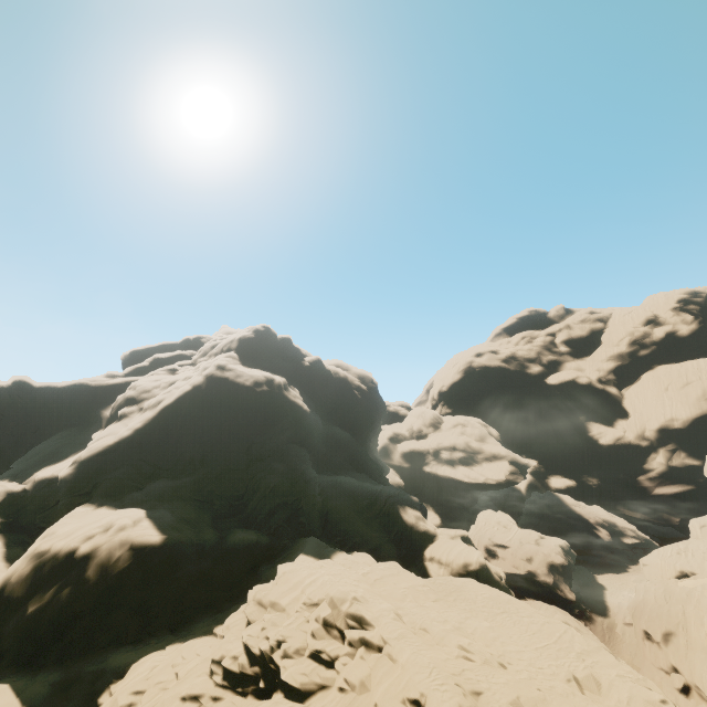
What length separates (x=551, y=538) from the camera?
55.4 meters

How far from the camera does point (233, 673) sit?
1719 centimetres

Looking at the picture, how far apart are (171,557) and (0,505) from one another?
17578 mm

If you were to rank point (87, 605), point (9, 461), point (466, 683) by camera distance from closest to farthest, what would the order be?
point (466, 683) → point (87, 605) → point (9, 461)

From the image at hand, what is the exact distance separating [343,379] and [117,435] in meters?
38.1

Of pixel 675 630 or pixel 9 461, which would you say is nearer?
pixel 675 630

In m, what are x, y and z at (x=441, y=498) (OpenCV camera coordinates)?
(19.36, 32.03, 77.94)

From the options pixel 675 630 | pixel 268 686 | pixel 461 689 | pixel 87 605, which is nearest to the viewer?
pixel 461 689

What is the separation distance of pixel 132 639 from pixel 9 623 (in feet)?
21.9

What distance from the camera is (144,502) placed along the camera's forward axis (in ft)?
99.3

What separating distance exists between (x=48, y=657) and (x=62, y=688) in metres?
2.58

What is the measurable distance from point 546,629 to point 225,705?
19.8m

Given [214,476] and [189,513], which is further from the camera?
[214,476]

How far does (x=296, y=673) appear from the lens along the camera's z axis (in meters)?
16.2

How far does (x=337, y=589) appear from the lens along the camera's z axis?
66.0 ft

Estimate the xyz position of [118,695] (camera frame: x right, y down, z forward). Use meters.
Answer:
(-11.63, 16.94, 17.52)

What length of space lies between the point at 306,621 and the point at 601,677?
16.3m

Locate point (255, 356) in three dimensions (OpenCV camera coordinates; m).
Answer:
(-14.80, 0.42, 53.50)

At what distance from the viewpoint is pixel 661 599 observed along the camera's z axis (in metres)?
40.3

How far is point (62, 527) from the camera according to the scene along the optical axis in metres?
25.5

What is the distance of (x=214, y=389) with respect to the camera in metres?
41.1

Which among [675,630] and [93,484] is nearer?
[93,484]

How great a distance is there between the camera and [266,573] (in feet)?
91.7
